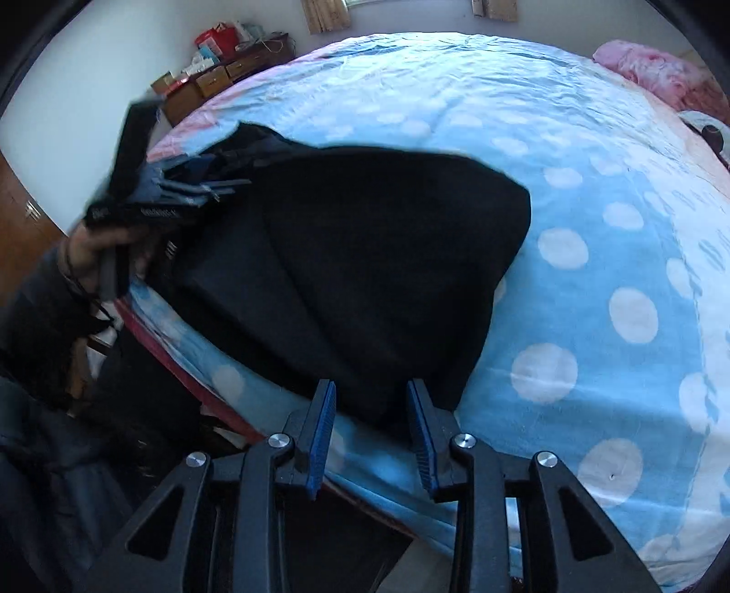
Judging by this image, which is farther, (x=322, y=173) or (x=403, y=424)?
(x=322, y=173)

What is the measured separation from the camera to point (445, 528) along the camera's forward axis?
3.46 inches

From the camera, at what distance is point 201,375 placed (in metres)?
0.185

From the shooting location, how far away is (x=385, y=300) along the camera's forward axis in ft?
0.439

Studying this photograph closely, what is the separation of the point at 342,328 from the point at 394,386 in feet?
0.122

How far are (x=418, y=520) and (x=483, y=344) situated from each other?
84 millimetres

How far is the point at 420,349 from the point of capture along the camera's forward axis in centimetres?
12.3

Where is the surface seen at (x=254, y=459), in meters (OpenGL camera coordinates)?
(-0.032, -0.041, -0.067)

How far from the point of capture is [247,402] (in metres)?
0.157

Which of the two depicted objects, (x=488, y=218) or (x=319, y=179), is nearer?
(x=488, y=218)

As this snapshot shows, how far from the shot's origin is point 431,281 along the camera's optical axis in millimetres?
129

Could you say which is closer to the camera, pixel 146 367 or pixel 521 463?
pixel 521 463

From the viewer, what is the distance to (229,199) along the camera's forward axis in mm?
205

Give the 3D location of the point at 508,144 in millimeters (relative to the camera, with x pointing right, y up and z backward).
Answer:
(119, 143, -183)

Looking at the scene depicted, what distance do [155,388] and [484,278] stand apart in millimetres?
362

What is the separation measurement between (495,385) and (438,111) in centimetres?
28.0

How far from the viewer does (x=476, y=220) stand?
0.127m
